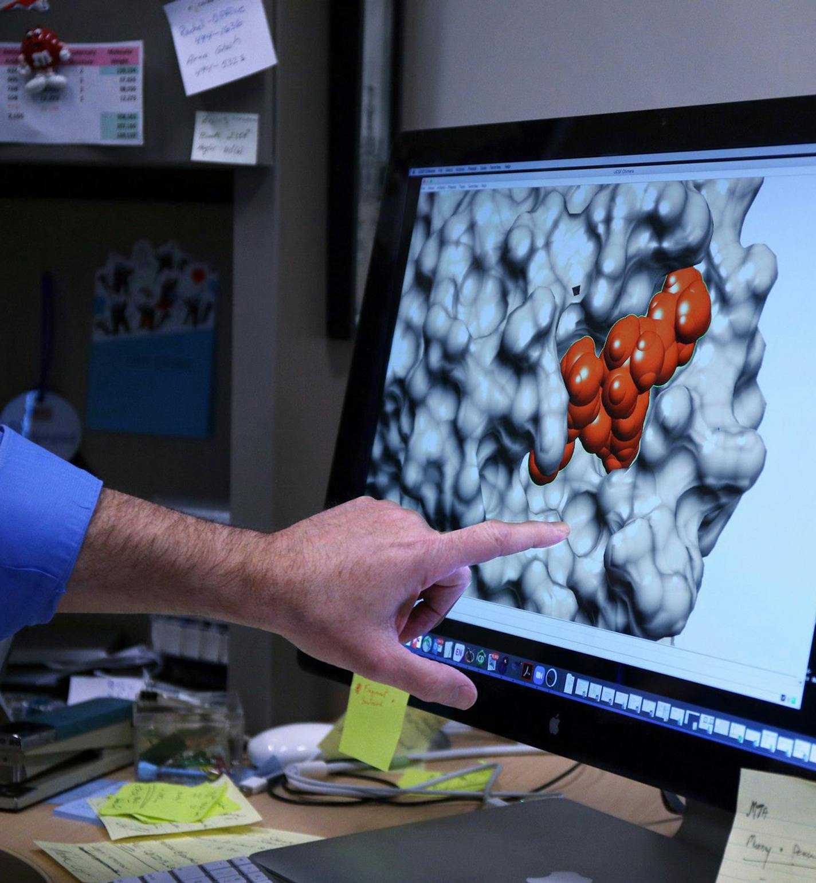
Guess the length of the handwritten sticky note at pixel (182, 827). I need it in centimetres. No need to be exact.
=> 11 centimetres
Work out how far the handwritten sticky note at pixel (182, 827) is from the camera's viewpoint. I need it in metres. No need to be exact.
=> 1.17 metres
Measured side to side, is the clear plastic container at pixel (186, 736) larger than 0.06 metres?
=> yep
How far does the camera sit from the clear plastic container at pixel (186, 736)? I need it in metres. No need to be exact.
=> 1.28 metres
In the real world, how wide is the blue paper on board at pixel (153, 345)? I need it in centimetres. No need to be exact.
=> 13 centimetres
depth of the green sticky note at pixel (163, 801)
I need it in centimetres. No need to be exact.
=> 121 centimetres
